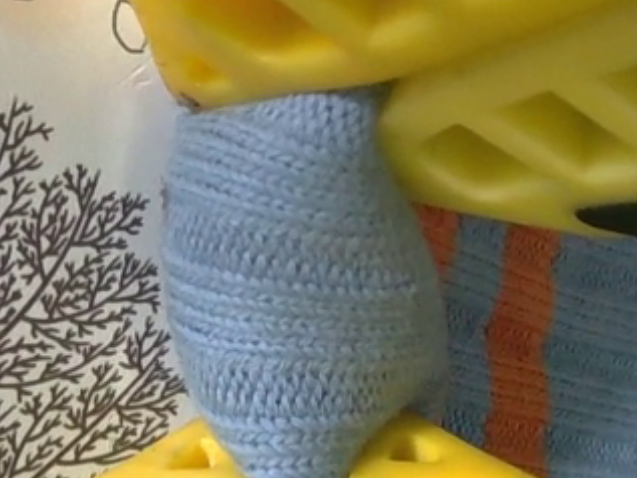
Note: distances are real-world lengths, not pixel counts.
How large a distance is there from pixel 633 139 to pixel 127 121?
0.06 m

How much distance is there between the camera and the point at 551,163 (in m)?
0.06

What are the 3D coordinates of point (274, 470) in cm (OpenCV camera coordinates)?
(-0.4, 2.2, 7.6)

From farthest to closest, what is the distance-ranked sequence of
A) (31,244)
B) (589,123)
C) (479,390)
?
(479,390) → (31,244) → (589,123)

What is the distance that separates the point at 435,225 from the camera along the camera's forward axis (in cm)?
10.2

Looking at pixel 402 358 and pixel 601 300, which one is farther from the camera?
pixel 601 300

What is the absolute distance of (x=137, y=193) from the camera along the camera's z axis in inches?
3.70

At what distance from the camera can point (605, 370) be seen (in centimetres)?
12.3

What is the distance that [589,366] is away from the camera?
0.12m

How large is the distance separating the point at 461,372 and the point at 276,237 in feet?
0.15

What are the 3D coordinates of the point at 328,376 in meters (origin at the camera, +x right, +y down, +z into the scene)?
(0.001, 0.013, 0.075)

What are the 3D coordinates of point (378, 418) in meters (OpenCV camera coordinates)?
(0.006, 0.018, 0.080)

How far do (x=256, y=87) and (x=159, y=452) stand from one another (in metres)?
0.04

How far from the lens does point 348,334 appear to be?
0.08 m

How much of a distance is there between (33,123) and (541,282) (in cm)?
7.2

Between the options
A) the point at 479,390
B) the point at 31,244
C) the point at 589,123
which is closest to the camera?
the point at 589,123

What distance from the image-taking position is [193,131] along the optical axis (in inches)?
3.10

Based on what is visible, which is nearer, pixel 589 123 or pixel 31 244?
pixel 589 123

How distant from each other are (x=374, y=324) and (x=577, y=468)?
6.2 cm

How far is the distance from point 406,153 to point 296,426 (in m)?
0.03

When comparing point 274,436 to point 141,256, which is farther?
point 141,256

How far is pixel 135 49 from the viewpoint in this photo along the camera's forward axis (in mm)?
91

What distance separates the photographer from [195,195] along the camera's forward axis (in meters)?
0.08
